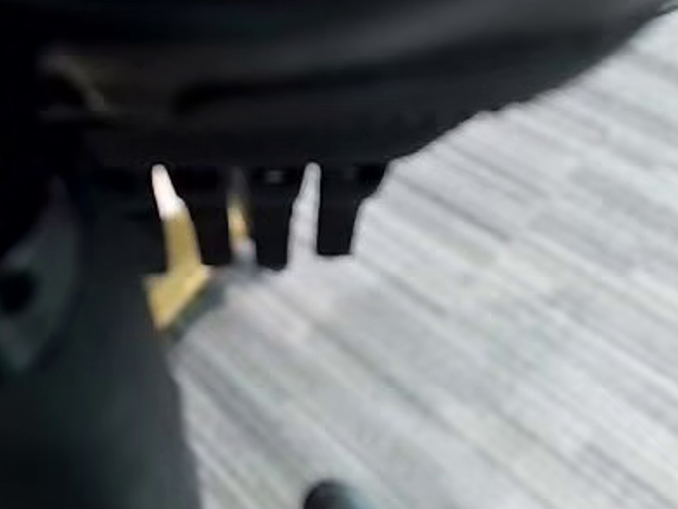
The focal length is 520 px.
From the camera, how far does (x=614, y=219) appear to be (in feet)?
2.05

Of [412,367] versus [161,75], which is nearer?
[161,75]

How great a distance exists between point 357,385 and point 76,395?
533 millimetres

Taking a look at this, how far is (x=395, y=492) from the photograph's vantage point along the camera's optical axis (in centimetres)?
54.0

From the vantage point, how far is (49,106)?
2.09 inches

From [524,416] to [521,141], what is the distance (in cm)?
32.8

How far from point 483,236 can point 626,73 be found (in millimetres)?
275

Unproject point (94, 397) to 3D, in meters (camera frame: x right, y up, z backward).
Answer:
(-0.036, -0.021, -0.072)

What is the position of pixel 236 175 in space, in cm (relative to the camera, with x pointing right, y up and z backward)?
(-1.9, 1.5, -9.6)

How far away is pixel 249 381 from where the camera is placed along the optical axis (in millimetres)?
598

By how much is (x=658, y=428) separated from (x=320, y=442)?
32.9 centimetres

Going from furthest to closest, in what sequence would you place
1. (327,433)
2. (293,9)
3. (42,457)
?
(327,433) → (42,457) → (293,9)

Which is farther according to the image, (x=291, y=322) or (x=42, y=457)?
(x=291, y=322)

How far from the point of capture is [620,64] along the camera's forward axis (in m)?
0.69

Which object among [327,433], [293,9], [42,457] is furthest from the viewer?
[327,433]

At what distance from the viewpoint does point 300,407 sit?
58.1 cm

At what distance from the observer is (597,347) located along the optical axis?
1.890ft

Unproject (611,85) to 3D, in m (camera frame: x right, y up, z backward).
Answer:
(0.327, 0.205, -0.687)

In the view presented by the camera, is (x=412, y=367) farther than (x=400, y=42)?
Yes

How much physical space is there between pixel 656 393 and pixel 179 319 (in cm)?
52.3

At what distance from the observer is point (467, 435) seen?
1.818ft

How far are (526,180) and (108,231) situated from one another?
641mm

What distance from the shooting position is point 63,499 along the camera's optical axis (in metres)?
0.08
